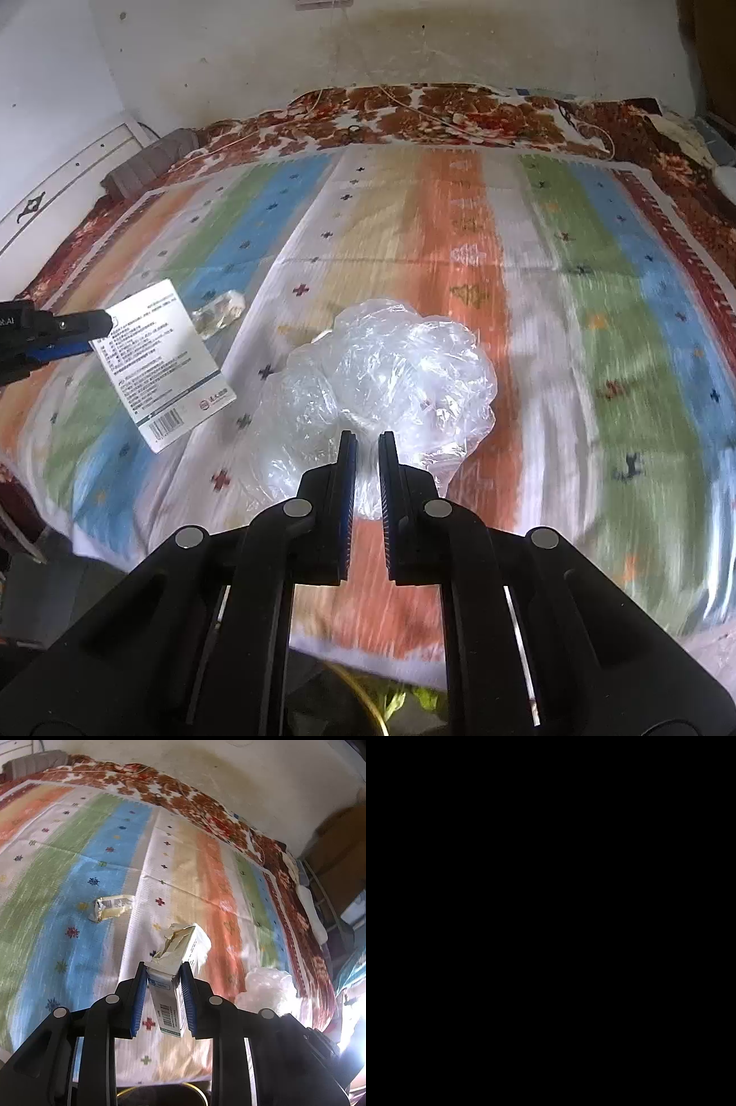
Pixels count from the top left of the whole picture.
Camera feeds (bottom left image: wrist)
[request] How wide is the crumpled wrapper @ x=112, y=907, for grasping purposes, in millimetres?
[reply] 37mm
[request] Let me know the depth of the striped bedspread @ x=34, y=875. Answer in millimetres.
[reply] 259mm
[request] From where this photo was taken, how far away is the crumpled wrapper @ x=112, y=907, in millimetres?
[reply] 280mm
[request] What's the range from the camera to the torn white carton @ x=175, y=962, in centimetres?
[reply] 12.0cm
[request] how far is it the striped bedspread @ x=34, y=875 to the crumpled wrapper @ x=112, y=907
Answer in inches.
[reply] 7.1in
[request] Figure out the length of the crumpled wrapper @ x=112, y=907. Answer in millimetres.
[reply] 66mm
